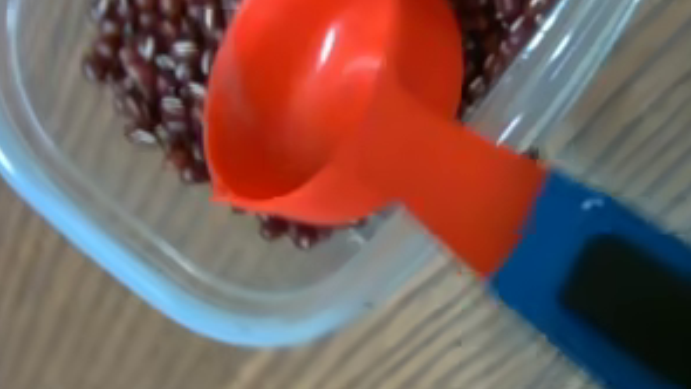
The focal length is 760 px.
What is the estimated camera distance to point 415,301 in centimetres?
24.3

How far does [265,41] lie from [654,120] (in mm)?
105

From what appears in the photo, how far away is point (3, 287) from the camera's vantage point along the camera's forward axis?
0.306 meters

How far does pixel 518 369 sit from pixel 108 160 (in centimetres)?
13.5

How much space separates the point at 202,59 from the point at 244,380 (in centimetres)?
12.8

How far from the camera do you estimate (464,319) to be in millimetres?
238

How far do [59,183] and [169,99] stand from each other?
1.34 inches

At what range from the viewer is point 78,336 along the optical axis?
300 millimetres

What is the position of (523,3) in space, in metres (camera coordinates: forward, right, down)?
(0.176, 0.042, -0.045)

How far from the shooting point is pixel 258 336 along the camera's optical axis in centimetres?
17.6

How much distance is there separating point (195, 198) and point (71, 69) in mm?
43

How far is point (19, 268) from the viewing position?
0.300 metres

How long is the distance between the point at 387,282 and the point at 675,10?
0.105 metres

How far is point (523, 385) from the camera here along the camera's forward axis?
0.778ft

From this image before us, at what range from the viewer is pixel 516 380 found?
9.35 inches

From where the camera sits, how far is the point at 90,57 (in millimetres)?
202

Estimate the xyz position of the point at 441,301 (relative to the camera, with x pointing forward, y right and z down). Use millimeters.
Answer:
(239, 31, 34)

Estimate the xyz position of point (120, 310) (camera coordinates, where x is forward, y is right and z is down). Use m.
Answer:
(0.289, -0.080, 0.042)
